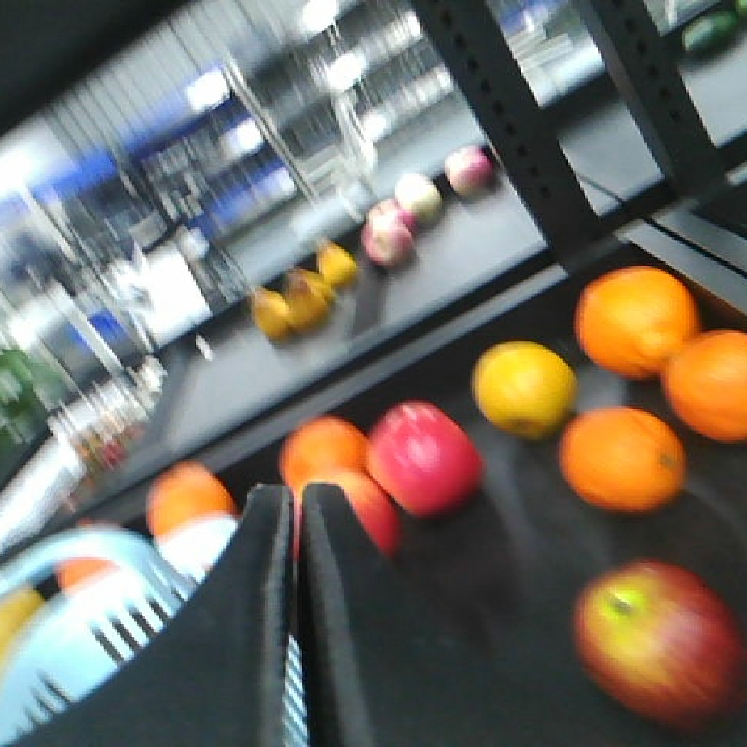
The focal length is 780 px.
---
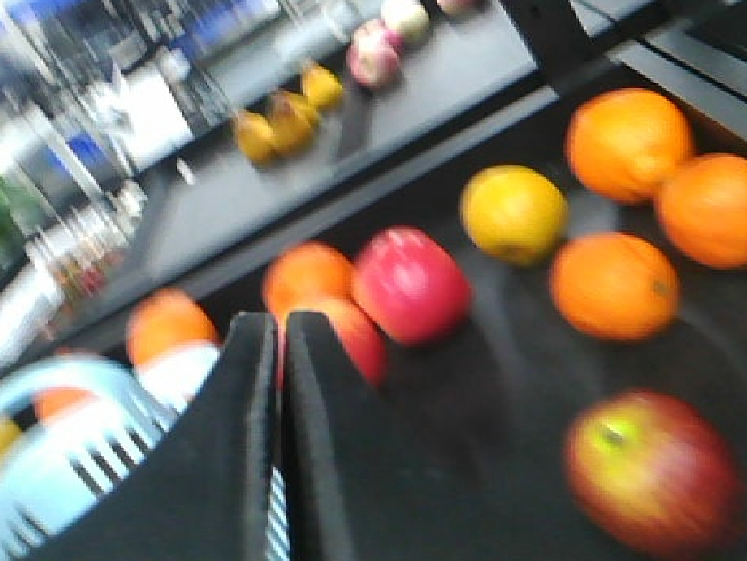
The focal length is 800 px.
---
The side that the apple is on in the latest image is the right.
